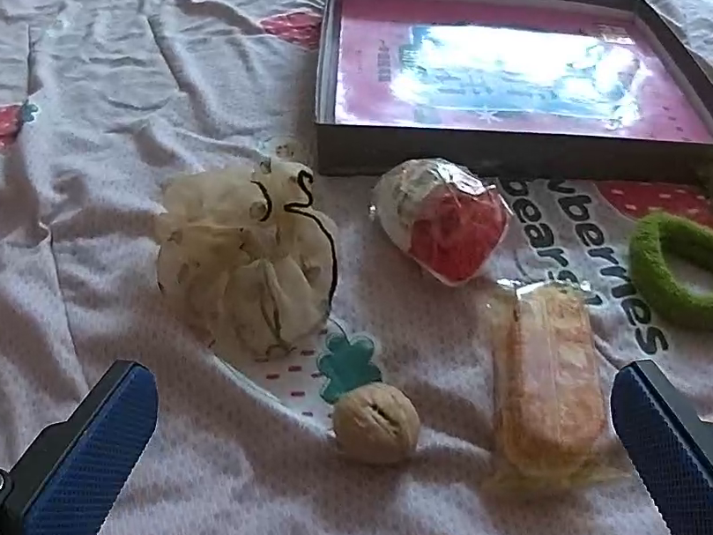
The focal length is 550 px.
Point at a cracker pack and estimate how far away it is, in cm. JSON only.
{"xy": [545, 389], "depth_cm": 20.2}
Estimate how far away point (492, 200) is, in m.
0.261
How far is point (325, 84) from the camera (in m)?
0.362
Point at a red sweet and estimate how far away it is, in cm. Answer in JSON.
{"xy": [442, 221], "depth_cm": 25.8}
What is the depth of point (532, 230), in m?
0.309
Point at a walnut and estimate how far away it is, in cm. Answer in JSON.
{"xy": [376, 428], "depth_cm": 19.4}
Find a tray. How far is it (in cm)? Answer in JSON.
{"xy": [526, 161], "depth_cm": 33.0}
